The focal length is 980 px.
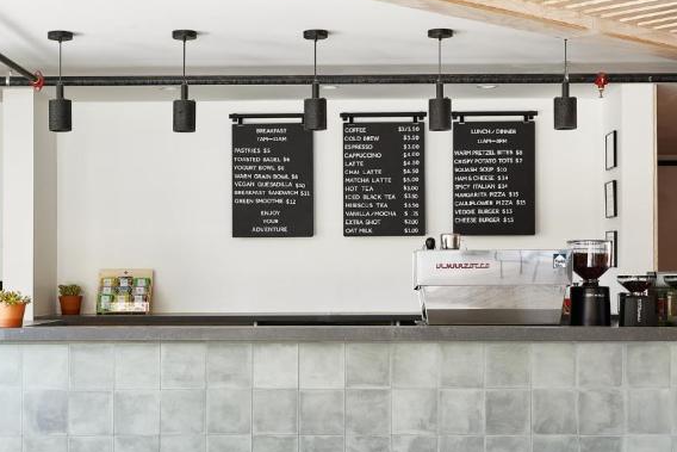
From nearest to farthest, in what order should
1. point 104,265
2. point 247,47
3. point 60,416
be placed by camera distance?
point 60,416 < point 247,47 < point 104,265

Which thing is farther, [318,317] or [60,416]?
[318,317]

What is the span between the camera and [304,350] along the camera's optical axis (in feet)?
14.6

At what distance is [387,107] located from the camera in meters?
6.60

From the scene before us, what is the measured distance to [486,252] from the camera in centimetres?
487

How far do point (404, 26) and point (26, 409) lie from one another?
8.26ft

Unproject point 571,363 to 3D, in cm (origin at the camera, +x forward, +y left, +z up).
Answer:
(443, -106, -62)

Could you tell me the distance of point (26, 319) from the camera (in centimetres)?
610

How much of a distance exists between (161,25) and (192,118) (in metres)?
0.50

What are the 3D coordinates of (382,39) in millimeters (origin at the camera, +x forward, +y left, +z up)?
(5030, -221, 944)

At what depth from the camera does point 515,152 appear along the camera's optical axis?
6.55 meters

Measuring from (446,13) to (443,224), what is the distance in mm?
2582

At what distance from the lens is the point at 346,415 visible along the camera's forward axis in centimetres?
442

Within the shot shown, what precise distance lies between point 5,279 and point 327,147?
2.24 metres

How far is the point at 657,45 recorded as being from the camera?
475 centimetres

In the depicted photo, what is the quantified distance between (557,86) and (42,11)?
318cm

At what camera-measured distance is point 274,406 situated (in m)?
4.42

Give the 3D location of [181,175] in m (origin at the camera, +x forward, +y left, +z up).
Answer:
(6.61, 1.06, 0.34)

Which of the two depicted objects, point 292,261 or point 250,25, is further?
point 292,261

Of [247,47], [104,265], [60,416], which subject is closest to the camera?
[60,416]

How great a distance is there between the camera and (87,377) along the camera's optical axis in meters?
4.42

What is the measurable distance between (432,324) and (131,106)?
2949 millimetres

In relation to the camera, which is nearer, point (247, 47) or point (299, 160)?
point (247, 47)
